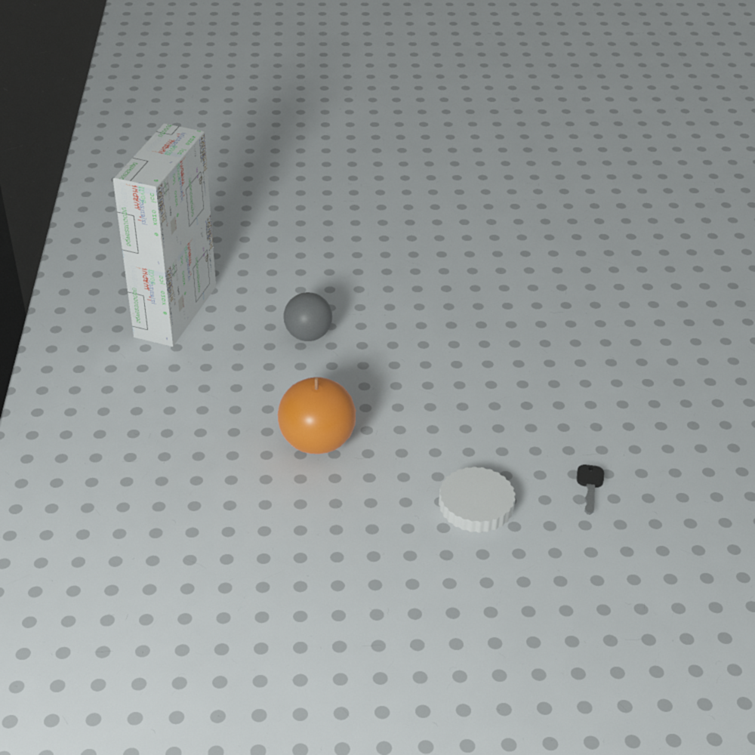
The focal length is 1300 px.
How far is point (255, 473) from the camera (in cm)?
102.2
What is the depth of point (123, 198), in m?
1.045
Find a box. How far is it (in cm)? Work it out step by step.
Location: (166, 232)
Opposite edges: (157, 131), (173, 346)
Size in pixels = √((173 - 157)² + (346 - 131)²) = 216 px
True size ≈ 18.4 cm
Depth = focal length × true size / size in pixels = 1300 × 18.4 / 216 = 110.7 cm
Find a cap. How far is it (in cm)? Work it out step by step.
Location: (476, 499)
Opposite edges: (439, 499), (514, 499)
Size in pixels = 514 - 439 = 75 px
True size ≈ 5.7 cm
Depth = focal length × true size / size in pixels = 1300 × 5.7 / 75 = 98.8 cm
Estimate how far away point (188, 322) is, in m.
1.156
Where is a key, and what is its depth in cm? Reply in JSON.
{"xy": [590, 482], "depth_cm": 101.8}
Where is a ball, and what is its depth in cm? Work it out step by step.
Location: (307, 316)
Opposite edges: (308, 292), (308, 340)
Size in pixels = 340 - 292 = 48 px
True size ≈ 4.2 cm
Depth = focal length × true size / size in pixels = 1300 × 4.2 / 48 = 113.8 cm
